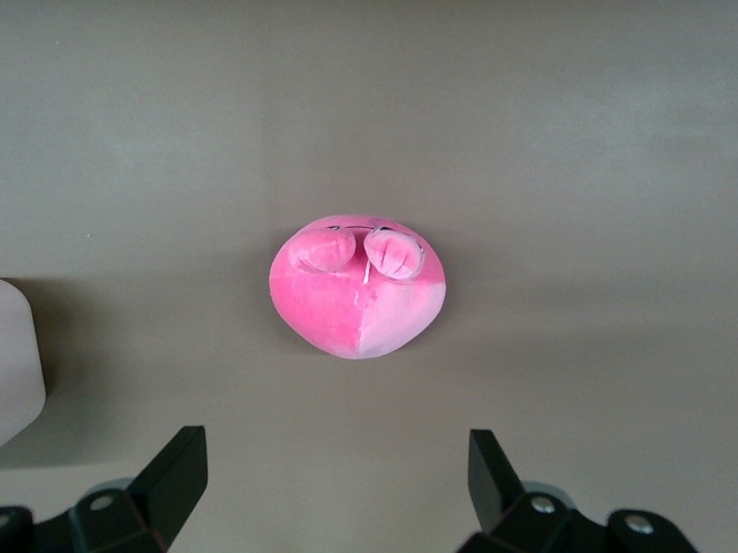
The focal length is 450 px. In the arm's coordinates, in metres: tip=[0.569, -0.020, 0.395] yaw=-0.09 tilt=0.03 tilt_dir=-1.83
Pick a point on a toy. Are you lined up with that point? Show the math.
Toy: at (358, 281)
Going straight down, the gripper lands at: (358, 304)
Error right in the picture ≈ 0.000 m
Error up in the picture ≈ 0.021 m
Picture right, in the arm's axes = (cos(yaw), sin(yaw)) = (cos(-0.09), sin(-0.09)) = (0.996, -0.090)
Picture up, in the arm's axes = (-sin(yaw), cos(yaw)) = (0.090, 0.996)
Move = error right · picture right + error up · picture up = 0.000 · (0.996, -0.090) + 0.021 · (0.090, 0.996) = (0.002, 0.021) m
Goal = tip + move = (0.569, -0.020) + (0.002, 0.021) = (0.571, 0.001) m
Length of the move = √(0.002² + 0.021²) = 0.021 m
Lined up (within 0.02 m)? 0.021 ≥ 0.02, so no
